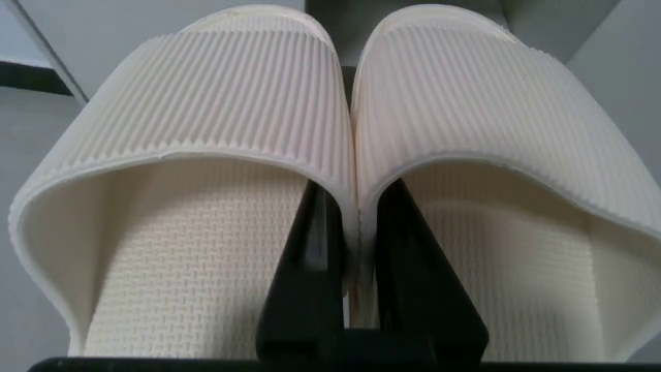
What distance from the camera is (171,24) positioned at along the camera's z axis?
305mm

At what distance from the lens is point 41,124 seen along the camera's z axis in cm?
77.7

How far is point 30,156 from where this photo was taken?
28.94 inches

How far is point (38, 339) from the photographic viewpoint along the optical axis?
564mm

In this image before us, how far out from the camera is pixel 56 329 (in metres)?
0.572

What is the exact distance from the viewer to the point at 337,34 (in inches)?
17.15

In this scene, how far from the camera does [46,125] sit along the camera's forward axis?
778mm
